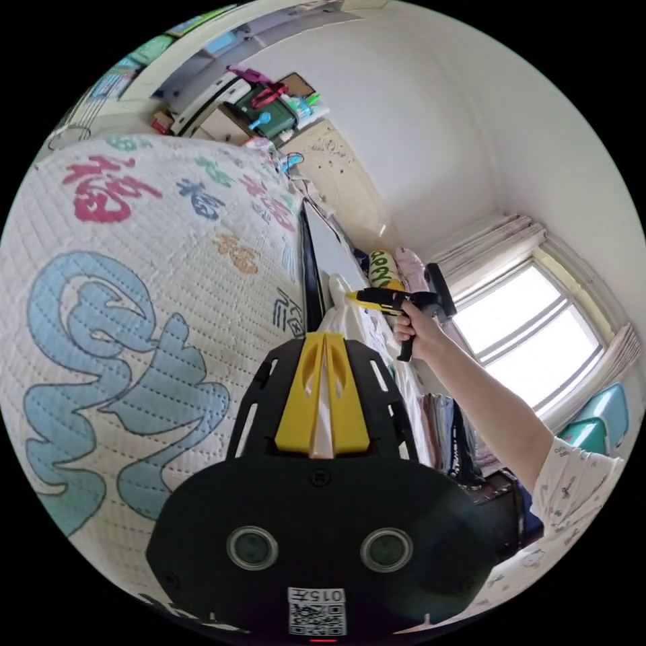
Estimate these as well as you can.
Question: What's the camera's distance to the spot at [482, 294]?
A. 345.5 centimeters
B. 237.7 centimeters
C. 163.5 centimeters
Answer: B.

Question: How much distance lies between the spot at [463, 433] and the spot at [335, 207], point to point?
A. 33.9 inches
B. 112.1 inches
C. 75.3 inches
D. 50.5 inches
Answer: B.

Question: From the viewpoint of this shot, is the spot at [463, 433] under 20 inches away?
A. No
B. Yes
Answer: A.

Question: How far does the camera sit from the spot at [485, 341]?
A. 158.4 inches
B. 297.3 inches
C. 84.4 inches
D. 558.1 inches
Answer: C.

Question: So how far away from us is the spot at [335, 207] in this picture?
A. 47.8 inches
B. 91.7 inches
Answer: B.

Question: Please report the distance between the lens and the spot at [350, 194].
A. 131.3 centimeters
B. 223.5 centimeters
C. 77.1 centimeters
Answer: B.

